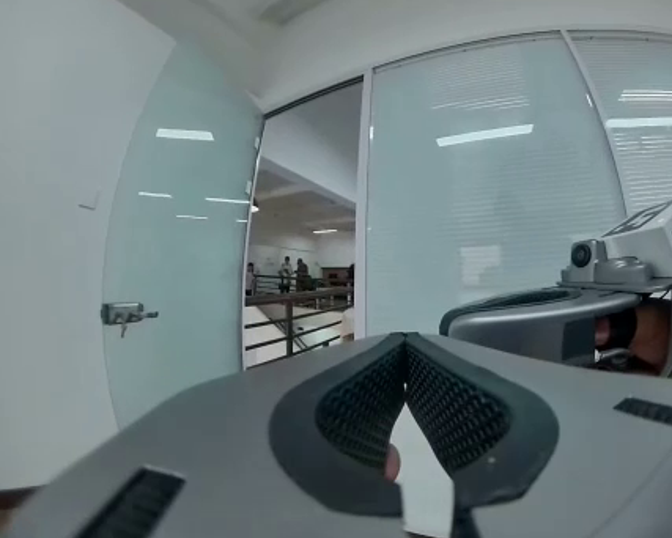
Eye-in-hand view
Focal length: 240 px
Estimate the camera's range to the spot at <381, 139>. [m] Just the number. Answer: 1.040
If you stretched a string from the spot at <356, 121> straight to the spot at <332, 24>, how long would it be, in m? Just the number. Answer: 0.910
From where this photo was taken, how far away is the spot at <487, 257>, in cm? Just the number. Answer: 77.5
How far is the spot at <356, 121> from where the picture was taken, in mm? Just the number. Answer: 1471
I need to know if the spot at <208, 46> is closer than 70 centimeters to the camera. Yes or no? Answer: No
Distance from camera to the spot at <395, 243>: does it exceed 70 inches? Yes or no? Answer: No
